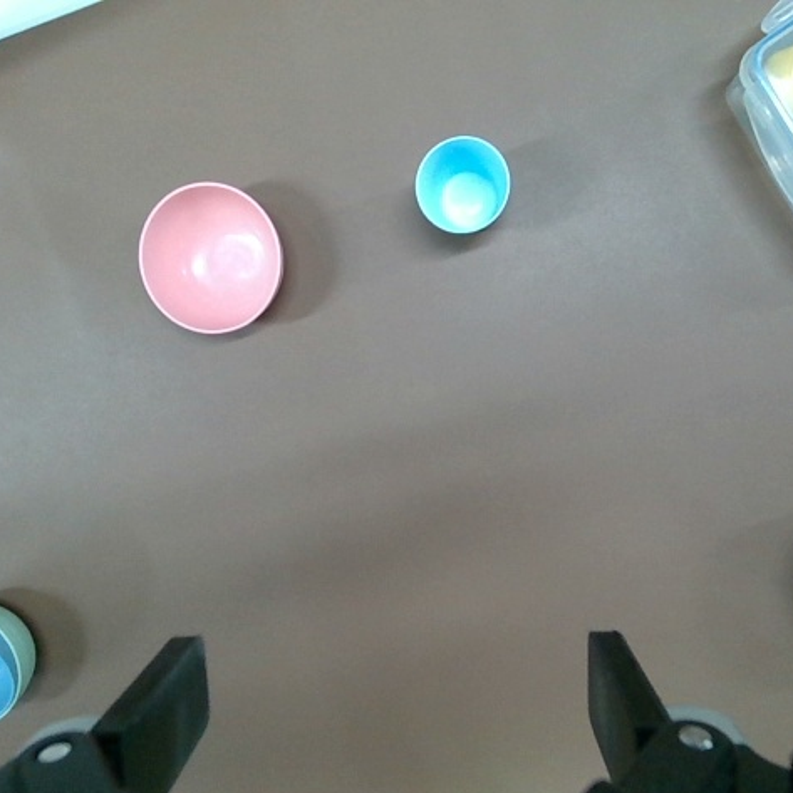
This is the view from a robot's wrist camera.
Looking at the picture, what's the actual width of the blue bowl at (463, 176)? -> Roughly 83 mm.
